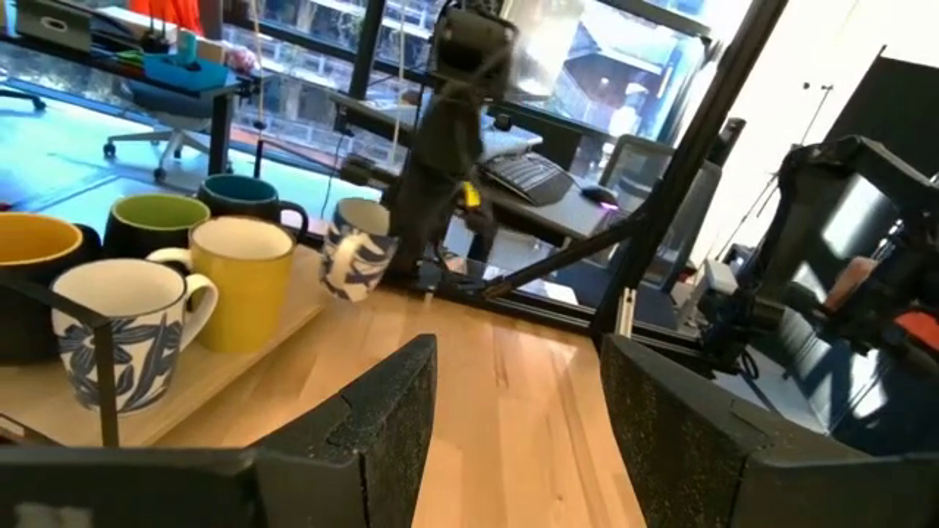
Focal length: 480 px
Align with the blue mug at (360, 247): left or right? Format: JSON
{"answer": "left"}

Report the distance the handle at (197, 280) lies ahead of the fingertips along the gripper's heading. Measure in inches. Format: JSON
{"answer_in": 11.7}

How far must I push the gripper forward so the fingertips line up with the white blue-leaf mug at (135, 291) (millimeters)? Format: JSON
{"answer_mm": 255}

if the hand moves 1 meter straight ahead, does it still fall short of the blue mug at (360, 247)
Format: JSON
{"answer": false}

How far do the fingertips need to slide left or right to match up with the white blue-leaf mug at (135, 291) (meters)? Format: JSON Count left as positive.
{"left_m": 0.285}

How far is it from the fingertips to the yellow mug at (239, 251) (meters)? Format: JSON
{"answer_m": 0.422}

